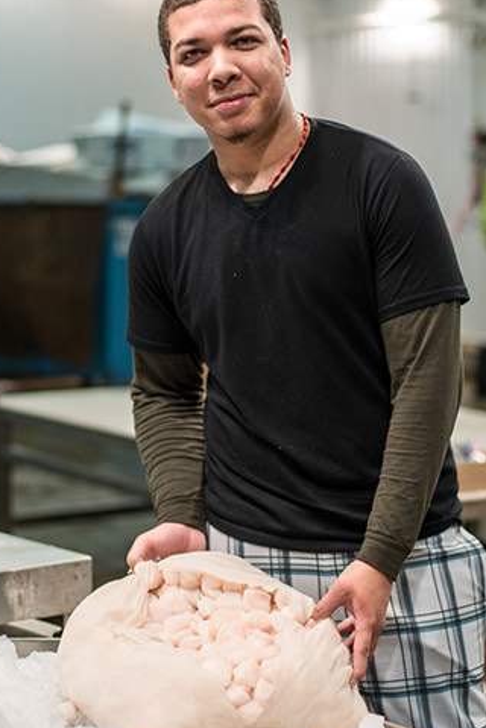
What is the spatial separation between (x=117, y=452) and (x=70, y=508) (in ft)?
5.31

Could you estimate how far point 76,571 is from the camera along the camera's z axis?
2244mm

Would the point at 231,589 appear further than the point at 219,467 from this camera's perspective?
No

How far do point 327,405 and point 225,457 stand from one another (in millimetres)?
205

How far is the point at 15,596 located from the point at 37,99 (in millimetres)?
11758

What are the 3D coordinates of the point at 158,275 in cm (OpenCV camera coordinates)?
(-12, -13, 224)

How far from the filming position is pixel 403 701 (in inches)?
84.6

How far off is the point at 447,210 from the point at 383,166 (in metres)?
11.9

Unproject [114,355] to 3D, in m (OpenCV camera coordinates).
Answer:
(-0.93, -0.06, 11.13)

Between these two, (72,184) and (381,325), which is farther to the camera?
(72,184)

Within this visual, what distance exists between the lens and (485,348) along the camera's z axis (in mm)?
11302

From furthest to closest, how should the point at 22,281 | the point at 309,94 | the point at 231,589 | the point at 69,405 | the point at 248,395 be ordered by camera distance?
the point at 309,94, the point at 22,281, the point at 69,405, the point at 248,395, the point at 231,589

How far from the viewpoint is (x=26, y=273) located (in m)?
11.6

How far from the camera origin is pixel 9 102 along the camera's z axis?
13373 millimetres

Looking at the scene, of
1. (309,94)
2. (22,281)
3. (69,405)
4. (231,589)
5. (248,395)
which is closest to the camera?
(231,589)

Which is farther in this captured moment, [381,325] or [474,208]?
[474,208]

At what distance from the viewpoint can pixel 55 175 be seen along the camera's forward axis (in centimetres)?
1269

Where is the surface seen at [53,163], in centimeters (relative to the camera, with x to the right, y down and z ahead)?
(-153, -163, 1246)

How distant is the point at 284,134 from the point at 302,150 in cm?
4

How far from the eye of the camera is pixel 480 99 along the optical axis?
13.2 metres

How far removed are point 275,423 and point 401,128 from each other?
1236 cm

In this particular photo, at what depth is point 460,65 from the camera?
13.4 meters

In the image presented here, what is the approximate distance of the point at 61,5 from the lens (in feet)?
44.7
